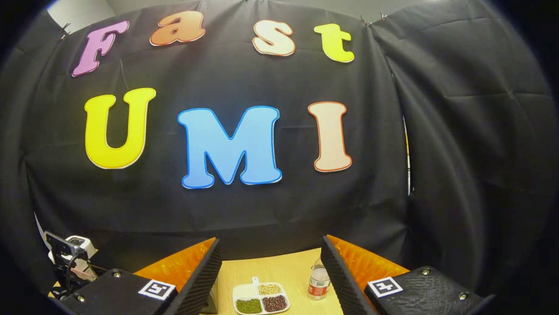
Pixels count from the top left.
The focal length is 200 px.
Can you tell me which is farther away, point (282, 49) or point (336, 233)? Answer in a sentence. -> Point (336, 233), it's more distant.
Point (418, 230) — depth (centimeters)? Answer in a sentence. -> I'd estimate 70.4 centimeters.
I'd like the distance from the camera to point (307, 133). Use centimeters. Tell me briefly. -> Roughly 66.7 centimeters.
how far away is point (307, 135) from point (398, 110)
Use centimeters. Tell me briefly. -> Best guess: 49.4 centimeters.
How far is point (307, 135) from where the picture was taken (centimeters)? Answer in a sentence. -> I'd say 66.7 centimeters.
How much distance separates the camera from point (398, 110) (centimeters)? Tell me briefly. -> Roughly 75.7 centimeters from the viewpoint.
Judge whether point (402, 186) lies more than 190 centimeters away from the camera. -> no
